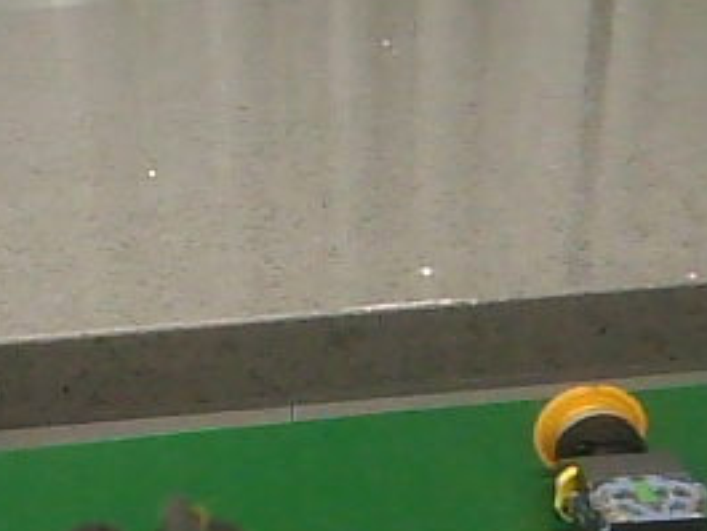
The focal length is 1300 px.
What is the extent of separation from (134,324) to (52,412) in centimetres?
5.2

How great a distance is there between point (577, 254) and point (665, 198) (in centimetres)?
8.7

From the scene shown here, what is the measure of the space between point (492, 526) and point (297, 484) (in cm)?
7.0

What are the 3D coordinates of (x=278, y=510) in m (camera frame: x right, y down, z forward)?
(-0.026, 0.086, 0.459)

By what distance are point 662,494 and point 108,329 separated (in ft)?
0.76

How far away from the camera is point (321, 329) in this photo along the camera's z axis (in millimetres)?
556

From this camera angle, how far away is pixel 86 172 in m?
0.73

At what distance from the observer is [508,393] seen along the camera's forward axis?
583 millimetres

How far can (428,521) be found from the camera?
45.6cm

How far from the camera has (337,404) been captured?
0.57 meters

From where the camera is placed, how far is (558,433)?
473 millimetres

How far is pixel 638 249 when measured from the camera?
0.62 meters

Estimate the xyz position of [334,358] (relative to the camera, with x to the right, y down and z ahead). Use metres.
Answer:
(-0.008, 0.040, 0.561)

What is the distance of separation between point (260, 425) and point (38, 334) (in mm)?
104

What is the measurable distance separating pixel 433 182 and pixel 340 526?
291 millimetres

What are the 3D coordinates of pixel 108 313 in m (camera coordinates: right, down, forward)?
(-0.105, 0.020, 0.554)

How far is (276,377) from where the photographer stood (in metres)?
0.56

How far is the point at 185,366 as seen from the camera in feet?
1.80
